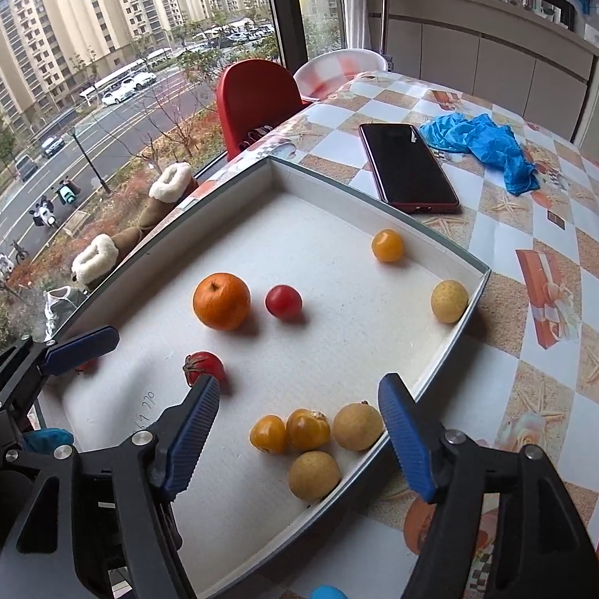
To check whether a tray fits between them, you run a ruler from the large orange mandarin at pixel (221,296) toward the tan round fruit at pixel (314,472). Which way in the picture does it point, right or left?
(1) right
(2) left
Answer: (1)
Treating the picture as a map oriented with north at the top, which is further south: the red tomato at pixel (282,300) or the tan round fruit at pixel (314,472)?
(1) the tan round fruit
(2) the red tomato
Answer: (1)
Is the large orange mandarin at pixel (221,296) the wrong answer to 'which is more to the left in this image, the large orange mandarin at pixel (221,296) or the tan round fruit at pixel (314,472)?'
(1) yes
(2) no
Answer: (2)
